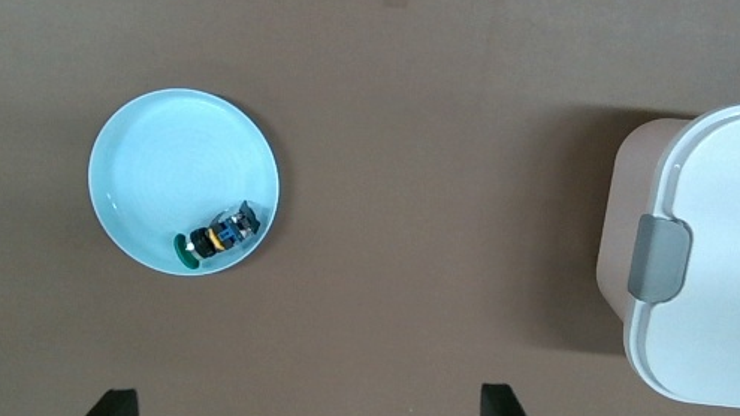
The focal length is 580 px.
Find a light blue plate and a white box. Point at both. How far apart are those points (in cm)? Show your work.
Light blue plate: at (165, 174), depth ≈ 57.2 cm
White box: at (736, 264), depth ≈ 42.5 cm
Difference across the image ≈ 47.3 cm
Depth difference = 57.2 − 42.5 = 14.7 cm
Distance = √(difference across the image² + depth difference²) = √(47.3² + 14.7²) = 49.5 cm
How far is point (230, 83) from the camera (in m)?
0.557
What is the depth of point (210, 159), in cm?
56.9
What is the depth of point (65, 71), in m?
0.557
